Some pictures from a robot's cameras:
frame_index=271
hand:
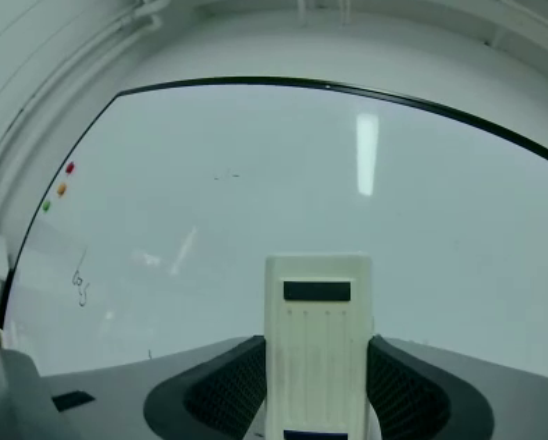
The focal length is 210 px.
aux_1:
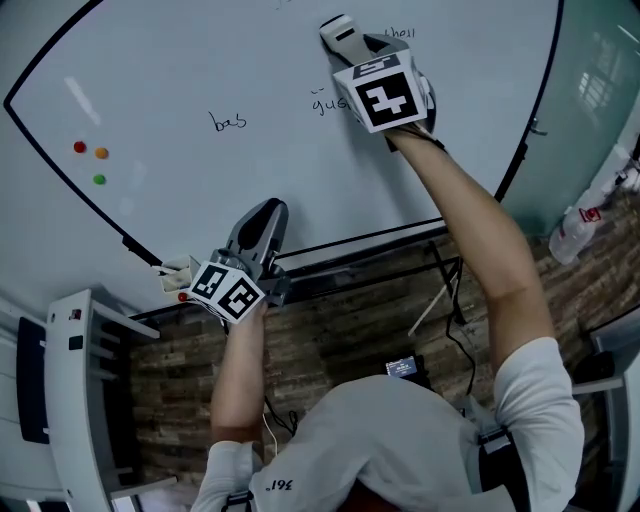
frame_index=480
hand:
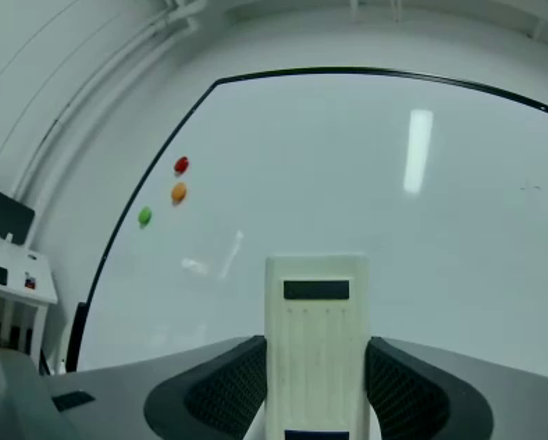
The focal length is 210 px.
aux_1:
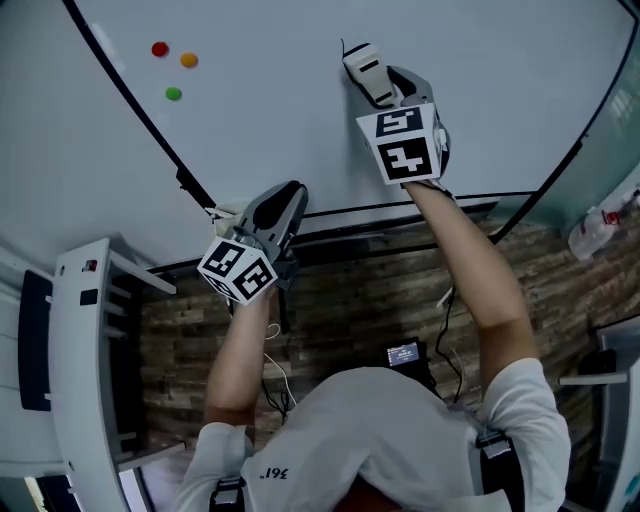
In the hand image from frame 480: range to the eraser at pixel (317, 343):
9 centimeters
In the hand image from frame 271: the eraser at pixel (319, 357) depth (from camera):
9 centimeters
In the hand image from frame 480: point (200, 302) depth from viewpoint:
23 centimeters
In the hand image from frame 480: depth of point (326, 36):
81 centimeters
